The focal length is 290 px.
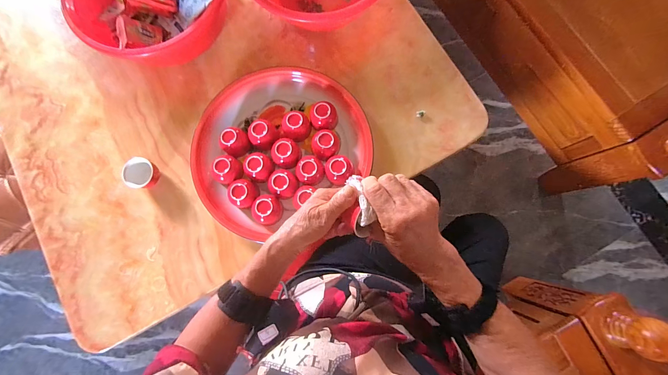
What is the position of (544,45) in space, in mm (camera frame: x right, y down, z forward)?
(617, -417, 846)

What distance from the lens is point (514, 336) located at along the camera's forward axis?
0.313 metres

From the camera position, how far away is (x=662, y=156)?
735 mm

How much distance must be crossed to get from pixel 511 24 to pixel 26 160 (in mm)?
1323

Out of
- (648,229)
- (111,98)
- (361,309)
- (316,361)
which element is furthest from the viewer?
(648,229)

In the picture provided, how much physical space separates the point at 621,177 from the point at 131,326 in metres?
1.312

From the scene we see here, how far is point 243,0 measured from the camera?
2.121ft

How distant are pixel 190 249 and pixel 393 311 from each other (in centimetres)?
39.2

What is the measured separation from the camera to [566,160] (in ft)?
3.215

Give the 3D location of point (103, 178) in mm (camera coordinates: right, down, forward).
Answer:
(-463, -19, 579)

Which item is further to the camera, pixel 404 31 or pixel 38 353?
pixel 38 353

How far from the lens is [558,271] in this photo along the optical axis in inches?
42.96

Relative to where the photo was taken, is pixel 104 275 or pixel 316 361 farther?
pixel 104 275

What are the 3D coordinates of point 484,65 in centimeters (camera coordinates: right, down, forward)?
(59.1, -47.9, 113.3)

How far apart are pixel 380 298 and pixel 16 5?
1.001m

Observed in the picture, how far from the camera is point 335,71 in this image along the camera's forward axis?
0.600 metres

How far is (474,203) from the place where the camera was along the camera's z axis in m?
1.132

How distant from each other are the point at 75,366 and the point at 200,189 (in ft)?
3.883

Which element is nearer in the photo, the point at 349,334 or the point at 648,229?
the point at 349,334

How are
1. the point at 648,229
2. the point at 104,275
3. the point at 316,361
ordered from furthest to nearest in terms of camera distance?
the point at 648,229 → the point at 104,275 → the point at 316,361

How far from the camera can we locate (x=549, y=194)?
1.100 metres

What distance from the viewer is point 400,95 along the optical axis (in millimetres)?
593

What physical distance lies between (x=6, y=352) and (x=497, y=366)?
172.8 cm
